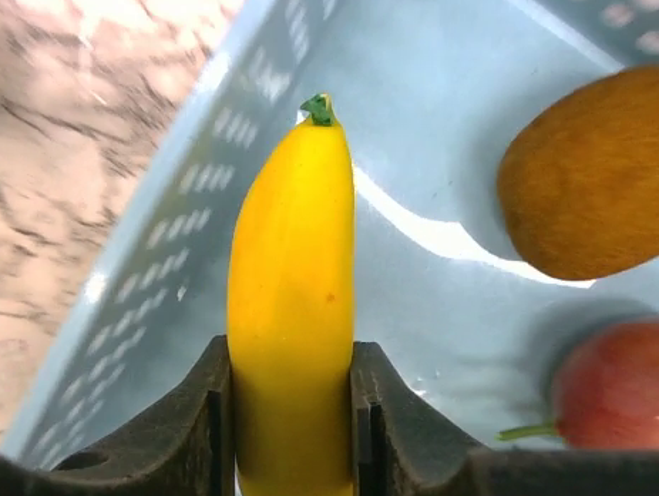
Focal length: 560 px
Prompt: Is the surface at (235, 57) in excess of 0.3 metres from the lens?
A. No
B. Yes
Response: A. No

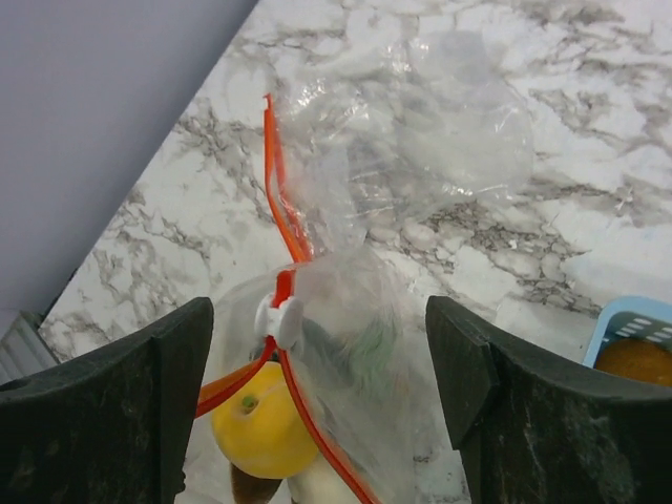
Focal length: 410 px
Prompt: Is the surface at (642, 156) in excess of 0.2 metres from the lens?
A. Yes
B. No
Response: A. Yes

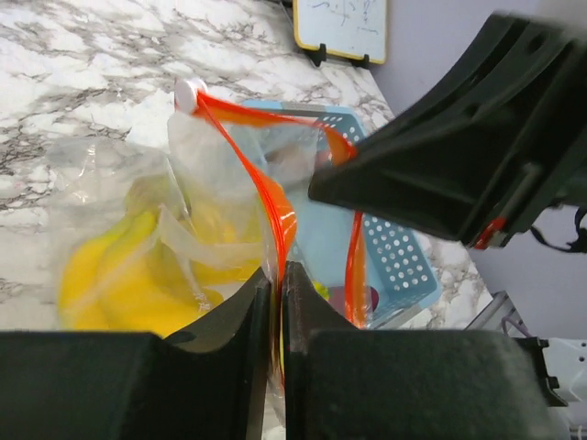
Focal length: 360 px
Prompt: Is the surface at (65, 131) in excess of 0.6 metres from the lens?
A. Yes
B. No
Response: B. No

